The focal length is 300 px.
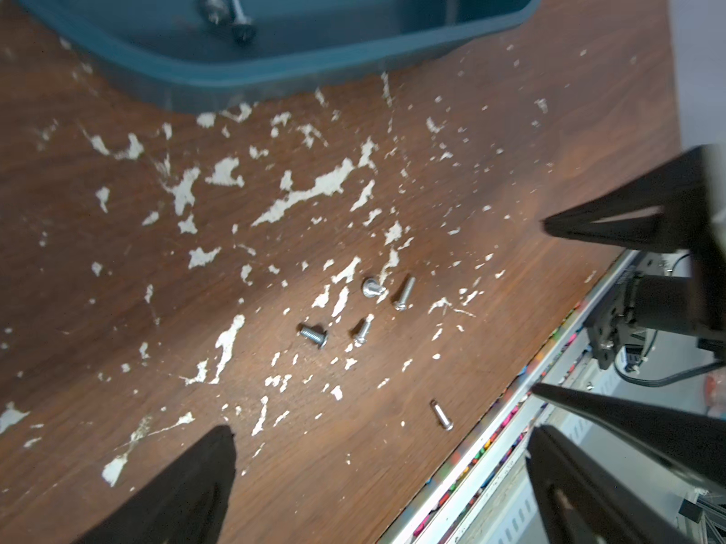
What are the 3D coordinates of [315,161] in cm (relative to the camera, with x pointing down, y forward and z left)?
(-6.0, 17.7, 2.7)

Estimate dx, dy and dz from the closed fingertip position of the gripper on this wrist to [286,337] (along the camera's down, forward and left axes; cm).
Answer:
(-1.5, 8.0, 4.8)

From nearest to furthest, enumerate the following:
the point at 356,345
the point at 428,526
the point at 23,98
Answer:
the point at 23,98
the point at 356,345
the point at 428,526

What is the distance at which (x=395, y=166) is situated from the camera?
202 millimetres

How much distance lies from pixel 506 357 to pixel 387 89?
0.23 metres

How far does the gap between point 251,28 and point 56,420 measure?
18.5cm

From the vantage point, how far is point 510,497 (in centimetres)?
28.3

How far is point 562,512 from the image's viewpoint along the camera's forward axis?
0.260 ft

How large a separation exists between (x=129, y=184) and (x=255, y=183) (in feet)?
0.17

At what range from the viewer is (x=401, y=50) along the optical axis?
0.12 meters

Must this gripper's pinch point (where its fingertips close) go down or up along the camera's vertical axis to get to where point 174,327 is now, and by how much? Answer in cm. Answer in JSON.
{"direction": "up", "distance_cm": 2.5}

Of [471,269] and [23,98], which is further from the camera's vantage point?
[471,269]

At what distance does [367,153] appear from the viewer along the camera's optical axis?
19.2cm

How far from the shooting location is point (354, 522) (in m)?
0.21

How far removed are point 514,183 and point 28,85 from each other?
296 mm

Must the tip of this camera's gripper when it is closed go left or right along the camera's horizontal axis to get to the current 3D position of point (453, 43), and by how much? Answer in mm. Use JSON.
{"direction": "right", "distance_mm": 38}

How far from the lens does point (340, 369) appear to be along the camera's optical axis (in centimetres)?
19.4

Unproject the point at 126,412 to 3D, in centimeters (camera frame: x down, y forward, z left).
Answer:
(5.9, 14.5, 10.7)

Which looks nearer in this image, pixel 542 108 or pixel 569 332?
pixel 542 108

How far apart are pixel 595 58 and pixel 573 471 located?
1.320ft

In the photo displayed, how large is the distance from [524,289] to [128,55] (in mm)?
297

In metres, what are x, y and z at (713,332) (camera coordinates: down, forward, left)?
(0.025, 0.127, -0.156)

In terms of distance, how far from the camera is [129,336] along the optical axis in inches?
5.63

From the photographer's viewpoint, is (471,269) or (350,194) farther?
(471,269)

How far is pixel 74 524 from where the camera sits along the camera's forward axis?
13.9cm

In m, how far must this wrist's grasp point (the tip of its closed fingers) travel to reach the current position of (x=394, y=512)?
0.17

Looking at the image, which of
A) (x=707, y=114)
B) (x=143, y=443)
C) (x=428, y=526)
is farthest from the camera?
(x=707, y=114)
